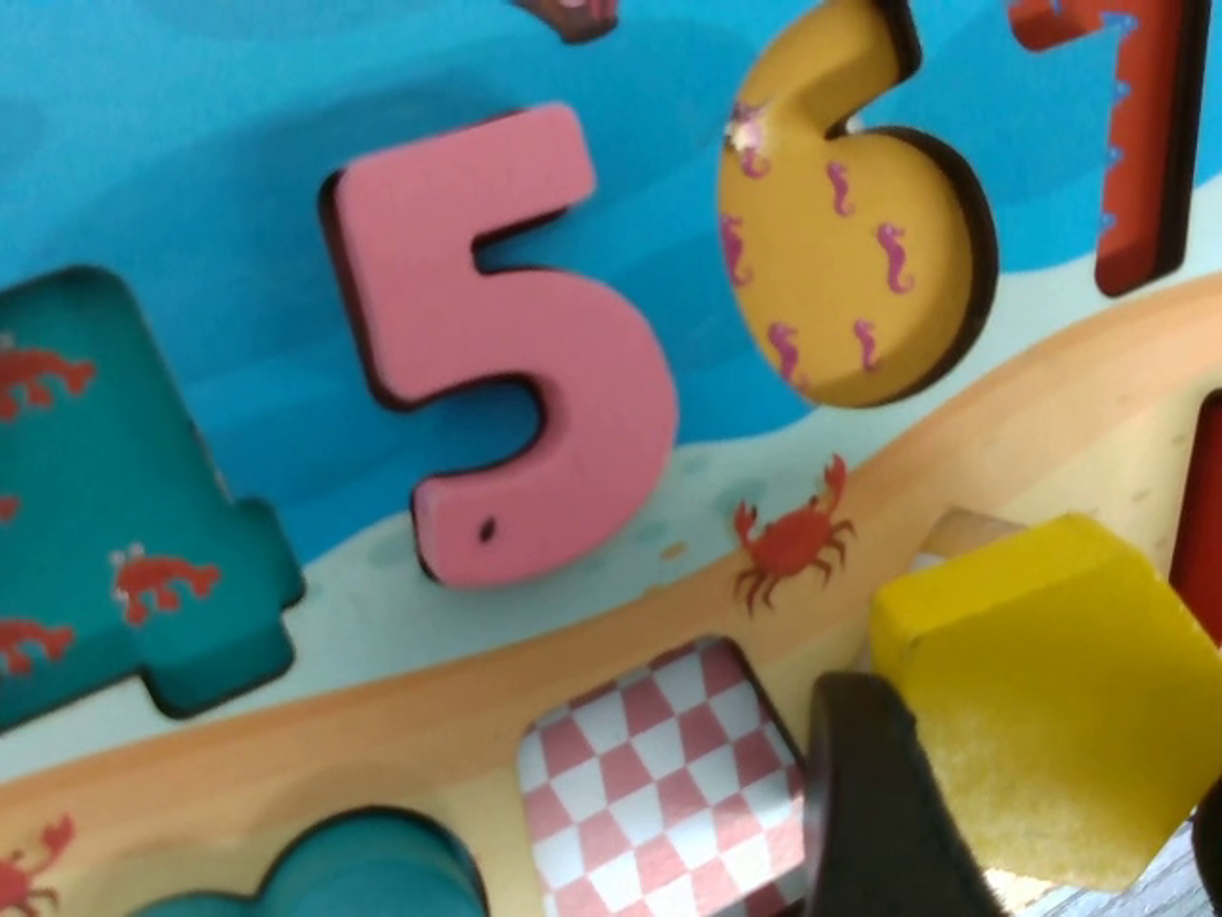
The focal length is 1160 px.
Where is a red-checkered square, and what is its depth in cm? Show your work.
Location: (657, 772)
Edges: (535, 862), (785, 739)
Span in pixels = sqrt((785 - 535)**2 + (862 - 739)**2) = 279 px
Real span ~ 3.1 cm
Distance from the camera = focal length * real span / span in pixels = 1160 * 3.1 / 279 = 12.9 cm
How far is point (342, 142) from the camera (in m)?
0.106
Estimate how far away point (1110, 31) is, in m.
0.131
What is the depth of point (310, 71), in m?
0.105
